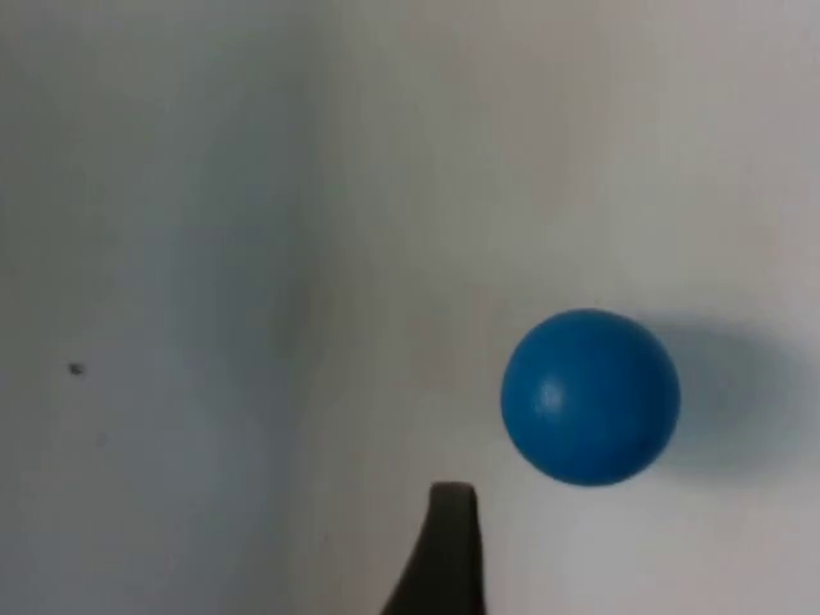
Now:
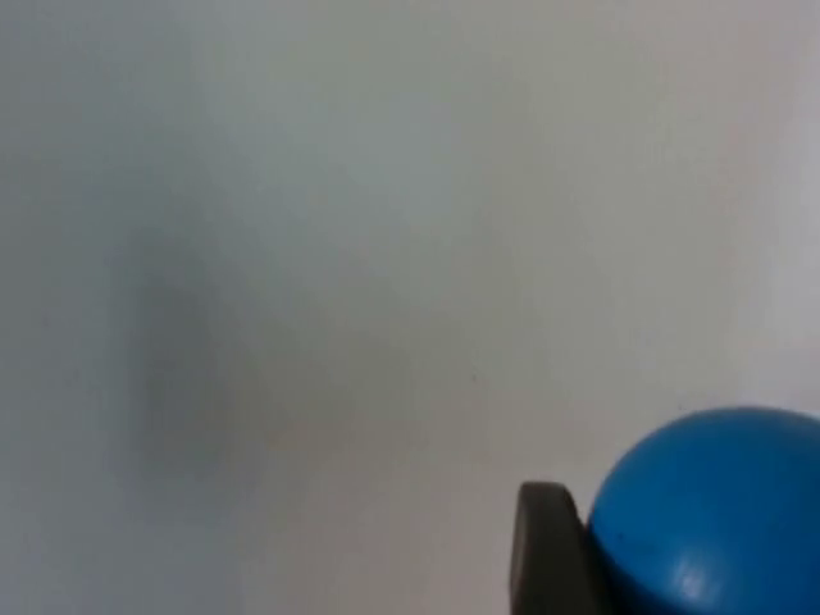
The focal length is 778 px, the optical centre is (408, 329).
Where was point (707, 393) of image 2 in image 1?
[627, 306]
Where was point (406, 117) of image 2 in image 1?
[433, 122]
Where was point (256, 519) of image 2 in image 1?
[325, 394]
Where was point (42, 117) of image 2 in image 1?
[198, 120]
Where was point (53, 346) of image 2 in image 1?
[194, 273]
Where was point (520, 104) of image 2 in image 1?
[506, 115]
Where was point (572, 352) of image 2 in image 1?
[539, 278]
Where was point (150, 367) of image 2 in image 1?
[258, 287]
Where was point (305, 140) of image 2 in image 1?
[367, 136]
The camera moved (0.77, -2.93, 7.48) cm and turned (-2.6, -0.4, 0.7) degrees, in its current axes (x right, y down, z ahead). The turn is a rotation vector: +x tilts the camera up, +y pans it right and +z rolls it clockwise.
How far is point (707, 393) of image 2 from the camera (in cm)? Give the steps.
In image 1: (627, 306)
Lens distortion: small
Corrected for the turn = (627, 306) rotated by (2.6, 0.4, -0.7) degrees = (633, 268)
Parallax in y = 268 - 393 = -125 px
Pixels from centre = 268 - 329 = -61 px
Depth = (focal length · move down - pixels from centre · move ahead) / parallax = (778 · (-2.93) - (-61) · 7.48) / (-125) = (-2279.54 - (-456.28)) / (-125) = -1823.26 / (-125) = 14.6 cm
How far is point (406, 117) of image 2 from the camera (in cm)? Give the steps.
In image 1: (433, 122)
Lens distortion: small
Corrected for the turn = (433, 122) rotated by (2.6, 0.4, -0.7) degrees = (436, 83)
Parallax in y = 83 - 117 = -34 px
Pixels from centre = 83 - 329 = -246 px
Depth = (focal length · move down - pixels from centre · move ahead) / parallax = (778 · (-2.93) - (-246) · 7.48) / (-34) = (-2279.54 - (-1840.08)) / (-34) = -439.46 / (-34) = 12.9 cm
